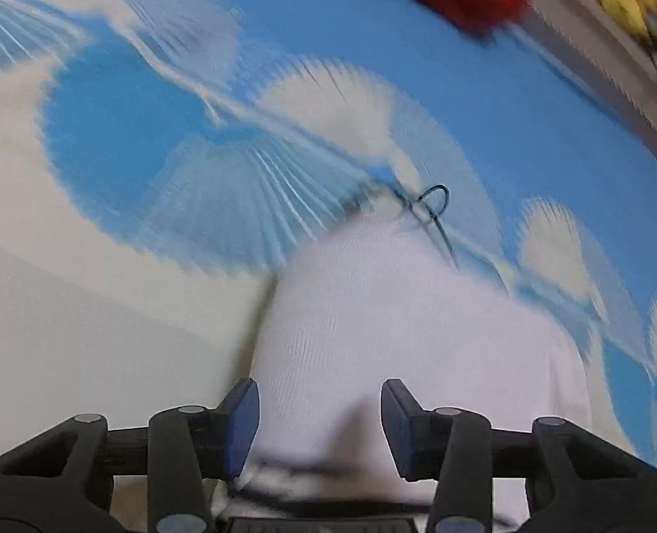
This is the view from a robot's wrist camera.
<question>How much distance separates the camera from the surface at [400, 89]?</question>
<answer>49.2 cm</answer>
<question>Compared with the surface at [409, 173], is the surface at [101, 124] closer to the camera? True or false?</question>
<answer>true</answer>
<question>How much farther from the viewer is the surface at [565, 25] than the surface at [87, 377]?</question>
<answer>79.5 cm</answer>
<question>depth check: the surface at [636, 13] vs the surface at [184, 207], which is farther</question>
<answer>the surface at [636, 13]</answer>
